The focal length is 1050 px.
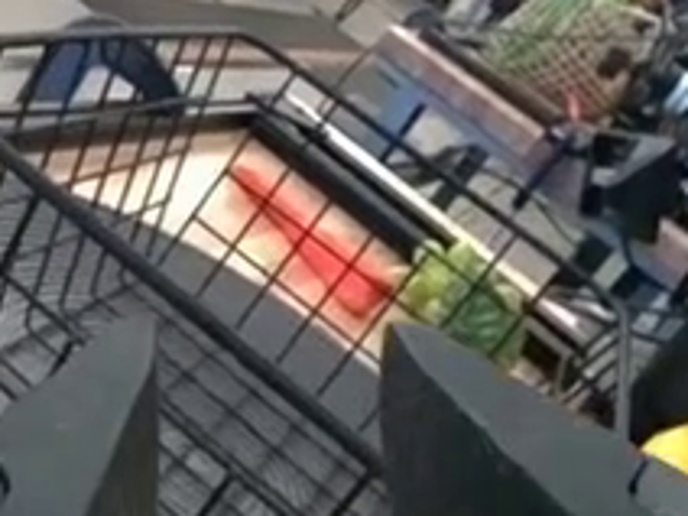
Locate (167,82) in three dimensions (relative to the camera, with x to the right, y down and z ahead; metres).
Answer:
(-0.117, -0.114, 0.672)

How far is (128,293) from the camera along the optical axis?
19.23 inches

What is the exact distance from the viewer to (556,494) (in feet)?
0.240

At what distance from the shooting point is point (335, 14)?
5092 mm

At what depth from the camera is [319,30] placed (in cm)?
484.8

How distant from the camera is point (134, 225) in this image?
0.540 metres

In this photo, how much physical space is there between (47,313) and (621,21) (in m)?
1.770

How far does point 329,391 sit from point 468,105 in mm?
1310

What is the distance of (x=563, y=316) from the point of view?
0.810m

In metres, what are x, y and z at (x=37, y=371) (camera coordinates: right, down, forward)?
(-0.119, 0.044, 0.395)

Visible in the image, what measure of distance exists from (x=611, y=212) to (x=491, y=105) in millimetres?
1172

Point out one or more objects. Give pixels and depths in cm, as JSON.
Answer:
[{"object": "basket", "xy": [124, 251], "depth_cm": 23.5}]

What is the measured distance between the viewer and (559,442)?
8.1cm

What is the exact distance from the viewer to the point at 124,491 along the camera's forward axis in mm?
78
